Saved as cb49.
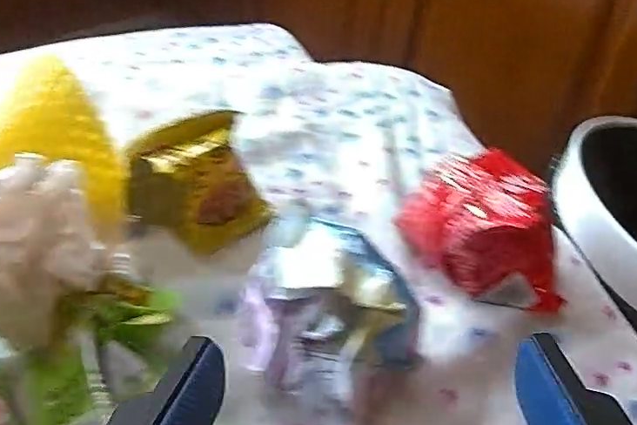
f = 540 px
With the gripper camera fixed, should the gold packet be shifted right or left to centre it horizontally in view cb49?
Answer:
Right
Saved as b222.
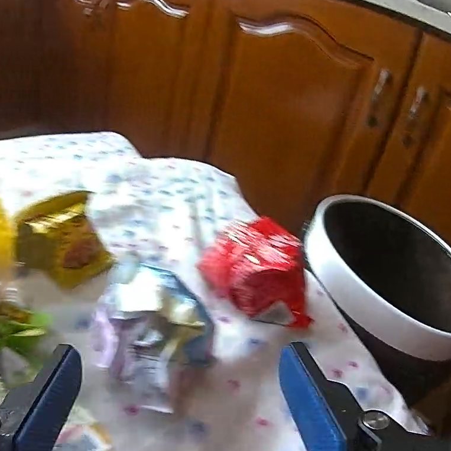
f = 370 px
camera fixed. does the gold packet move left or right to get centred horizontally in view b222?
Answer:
Right
